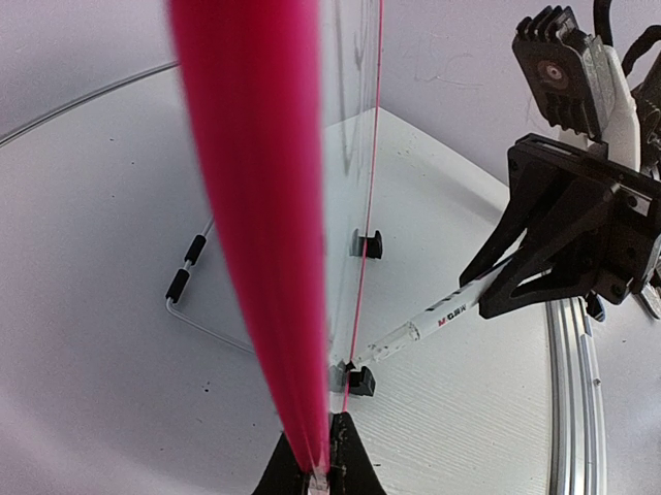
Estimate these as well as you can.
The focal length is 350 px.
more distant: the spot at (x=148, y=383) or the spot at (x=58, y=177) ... spot at (x=58, y=177)
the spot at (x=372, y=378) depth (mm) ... 254
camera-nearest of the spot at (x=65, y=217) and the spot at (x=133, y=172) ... spot at (x=65, y=217)
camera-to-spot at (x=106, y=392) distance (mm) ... 193
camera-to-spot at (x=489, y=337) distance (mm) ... 352
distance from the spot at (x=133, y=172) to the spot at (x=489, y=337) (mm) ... 426
